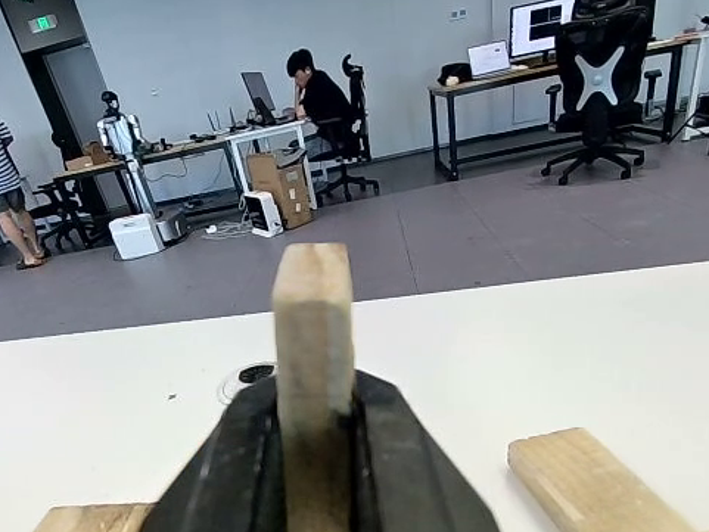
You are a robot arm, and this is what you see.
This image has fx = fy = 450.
**Question:** What's the length of the vector from the surface at (x=566, y=523) to the pale wooden bar seen at (x=311, y=298) in inches?
**Answer:** 6.8 in

**Question:** Guess how far the pale wooden bar seen at (x=311, y=298) is from the lens. [inches]
**Answer:** 2.7 in

**Question:** Tell me how far into the scene the surface at (x=311, y=487) sits, measured from the camera. [inches]
**Answer:** 2.9 in

**Question:** Which is farther out, the surface at (x=566, y=523) or the surface at (x=267, y=389)?
**Answer:** the surface at (x=566, y=523)

**Question:** depth from camera for the surface at (x=515, y=503)
[inches]
**Answer:** 7.9 in

**Question:** what is distance of the surface at (x=392, y=398) to the camera
[inches]
**Answer:** 3.0 in

**Question:** Length of the straight line joining the surface at (x=261, y=485) and the surface at (x=442, y=454) in inches?
**Answer:** 1.1 in

